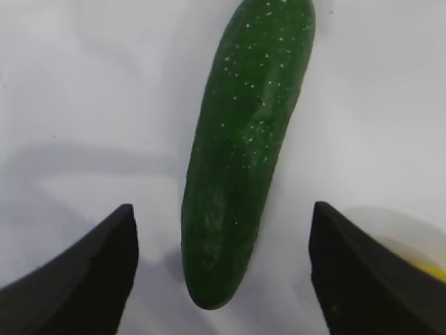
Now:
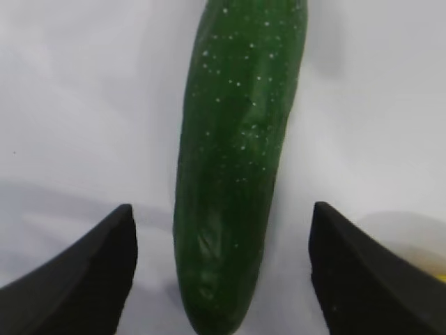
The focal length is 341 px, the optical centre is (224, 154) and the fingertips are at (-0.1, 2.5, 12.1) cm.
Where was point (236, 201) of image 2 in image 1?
[240, 184]
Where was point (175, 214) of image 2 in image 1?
[185, 194]
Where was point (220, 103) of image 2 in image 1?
[236, 101]
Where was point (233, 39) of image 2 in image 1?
[252, 49]
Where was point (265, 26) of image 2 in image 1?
[279, 40]
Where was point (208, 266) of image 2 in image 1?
[210, 240]
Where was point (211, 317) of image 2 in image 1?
[208, 287]
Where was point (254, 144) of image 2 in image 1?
[260, 138]
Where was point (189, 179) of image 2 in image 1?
[201, 163]
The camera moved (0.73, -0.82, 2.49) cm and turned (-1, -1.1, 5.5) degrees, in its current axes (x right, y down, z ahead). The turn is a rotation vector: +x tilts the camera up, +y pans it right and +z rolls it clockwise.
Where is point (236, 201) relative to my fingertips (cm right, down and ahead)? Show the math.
Match in image 1: (240, 184)
Lens distortion: small
Without the rotation = (240, 184) rotated by (1, 1.1, -5.5) degrees = (249, 176)
Parallax in y = 176 - 201 = -25 px
Pixels from centre = 176 - 154 = 22 px
Depth = (focal length · move down - pixels from centre · move ahead) / parallax = (341 · (-0.82) - 22 · 2.49) / (-25) = (-279.62 - 54.78) / (-25) = -334.4 / (-25) = 13.4 cm
Right of the camera = (x - centre x) · depth / focal length = (236 - 224) · 13.4 / 341 = 0.5 cm
Down from the camera = (y - centre y) · depth / focal length = (201 - 154) · 13.4 / 341 = 1.8 cm
From the fingertips = (right, down, depth) - fingertips = (0.5, 1.8, 13.4) - (-0.1, 2.5, 12.1) = (0.6, -0.7, 1.3) cm
Is that point where the fingertips would close? maybe
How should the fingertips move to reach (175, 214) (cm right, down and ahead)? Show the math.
Match in image 1: (185, 194)
Lens distortion: small
Without the rotation = (185, 194) rotated by (1, 1.1, -5.5) degrees = (195, 191)
Parallax in y = 191 - 214 = -23 px
Pixels from centre = 191 - 154 = 37 px
Depth = (focal length · move down - pixels from centre · move ahead) / parallax = (341 · (-0.82) - 37 · 2.49) / (-23) = (-279.62 - 92.13) / (-23) = -371.75 / (-23) = 16.2 cm
Right of the camera = (x - centre x) · depth / focal length = (175 - 224) · 16.2 / 341 = -2.3 cm
Down from the camera = (y - centre y) · depth / focal length = (214 - 154) · 16.2 / 341 = 2.9 cm
From the fingertips = (right, down, depth) - fingertips = (-2.3, 2.9, 16.2) - (-0.1, 2.5, 12.1) = (-2.2, 0.4, 4.1) cm
Is that point where the fingertips would close? no
